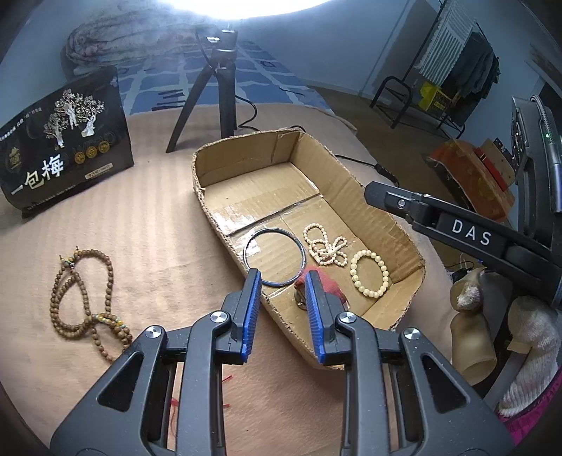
(1) Less than 20 in from the camera: is that where the surface at <366, 158> is? Yes or no?
Solution: yes
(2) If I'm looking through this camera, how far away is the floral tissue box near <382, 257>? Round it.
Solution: can't see any floral tissue box
(3) Give a pixel on a black tripod, and its distance along the optical axis in inches.
Solution: <226, 93>, 9 in
